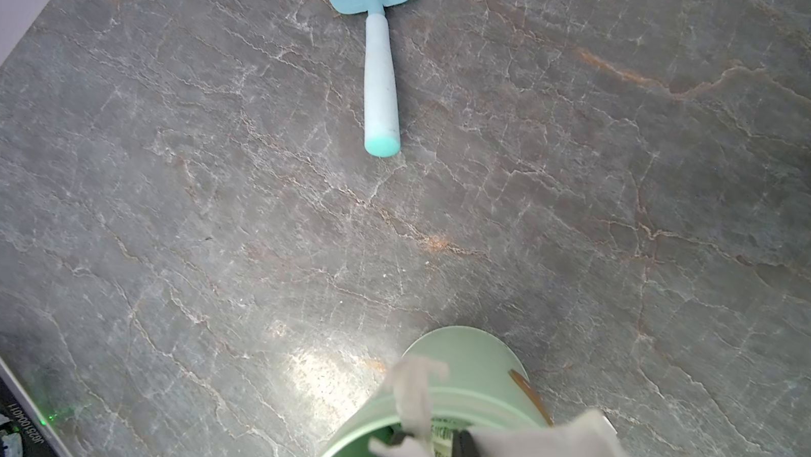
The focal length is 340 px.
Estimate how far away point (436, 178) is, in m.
0.260
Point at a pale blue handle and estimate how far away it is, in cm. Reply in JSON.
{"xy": [382, 141], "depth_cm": 23.8}
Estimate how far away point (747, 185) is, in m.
0.231
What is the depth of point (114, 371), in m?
0.292
